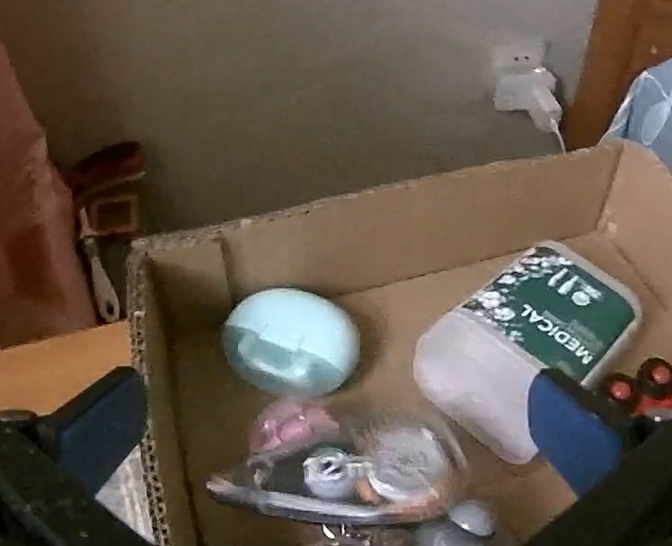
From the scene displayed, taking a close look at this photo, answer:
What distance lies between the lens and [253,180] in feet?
3.123

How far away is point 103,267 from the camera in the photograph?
784 millimetres

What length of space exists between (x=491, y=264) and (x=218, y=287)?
0.141 metres

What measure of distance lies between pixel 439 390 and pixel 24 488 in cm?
21.4

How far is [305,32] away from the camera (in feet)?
2.601

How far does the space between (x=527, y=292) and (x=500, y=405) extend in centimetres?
5.1

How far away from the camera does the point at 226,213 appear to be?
0.980 meters

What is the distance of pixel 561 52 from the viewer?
0.895m

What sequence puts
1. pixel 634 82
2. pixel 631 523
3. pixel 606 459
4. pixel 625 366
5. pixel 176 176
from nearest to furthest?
pixel 631 523 < pixel 606 459 < pixel 625 366 < pixel 634 82 < pixel 176 176

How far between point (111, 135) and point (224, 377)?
637 millimetres

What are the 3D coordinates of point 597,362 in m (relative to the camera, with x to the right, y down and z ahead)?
(0.104, 0.037, 0.251)

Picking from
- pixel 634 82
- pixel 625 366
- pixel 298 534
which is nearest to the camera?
pixel 298 534

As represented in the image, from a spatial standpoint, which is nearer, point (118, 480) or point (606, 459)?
point (606, 459)

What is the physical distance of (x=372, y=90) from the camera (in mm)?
880

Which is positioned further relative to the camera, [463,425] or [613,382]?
[463,425]

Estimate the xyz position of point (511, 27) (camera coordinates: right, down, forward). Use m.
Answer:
(0.241, -0.333, 0.850)

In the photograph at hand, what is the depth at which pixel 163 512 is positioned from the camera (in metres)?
0.195

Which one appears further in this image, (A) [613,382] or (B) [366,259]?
(B) [366,259]

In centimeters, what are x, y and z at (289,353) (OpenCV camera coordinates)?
(-1.9, 3.4, 27.8)

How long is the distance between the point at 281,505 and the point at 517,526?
0.318ft

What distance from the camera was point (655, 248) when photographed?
314 millimetres

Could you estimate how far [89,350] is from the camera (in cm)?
31.8

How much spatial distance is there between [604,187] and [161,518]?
267mm
